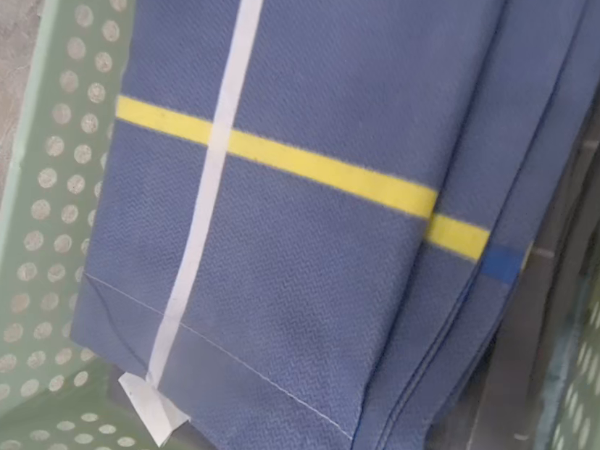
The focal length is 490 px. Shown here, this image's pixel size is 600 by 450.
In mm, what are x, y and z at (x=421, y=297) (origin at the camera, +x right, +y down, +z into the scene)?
(41, 23, 161)

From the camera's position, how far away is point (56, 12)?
0.771 feet

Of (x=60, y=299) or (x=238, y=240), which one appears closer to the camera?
(x=238, y=240)

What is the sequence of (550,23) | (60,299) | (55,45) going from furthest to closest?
(60,299)
(55,45)
(550,23)

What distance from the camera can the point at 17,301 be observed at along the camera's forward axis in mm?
251

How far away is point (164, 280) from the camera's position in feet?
0.705

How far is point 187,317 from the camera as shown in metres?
0.210

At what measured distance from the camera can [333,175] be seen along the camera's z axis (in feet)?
0.585

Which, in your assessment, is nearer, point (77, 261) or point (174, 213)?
point (174, 213)

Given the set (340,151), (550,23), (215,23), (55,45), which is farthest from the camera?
(55,45)

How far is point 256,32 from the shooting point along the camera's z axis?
0.623 ft

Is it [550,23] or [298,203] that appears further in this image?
[298,203]

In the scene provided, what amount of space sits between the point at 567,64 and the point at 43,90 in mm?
223

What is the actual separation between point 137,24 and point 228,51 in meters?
0.049

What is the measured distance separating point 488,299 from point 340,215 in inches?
2.29

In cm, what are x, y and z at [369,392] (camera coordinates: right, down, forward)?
(2.5, 5.5, 17.1)

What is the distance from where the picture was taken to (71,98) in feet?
0.815

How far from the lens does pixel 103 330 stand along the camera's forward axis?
0.747 ft

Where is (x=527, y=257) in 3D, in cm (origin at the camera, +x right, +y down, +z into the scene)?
(7.1, 1.0, 14.7)

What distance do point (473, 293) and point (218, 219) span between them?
0.344ft

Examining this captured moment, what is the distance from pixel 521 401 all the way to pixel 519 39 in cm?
10.5

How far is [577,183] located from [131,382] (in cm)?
19.7

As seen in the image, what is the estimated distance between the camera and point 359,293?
174mm
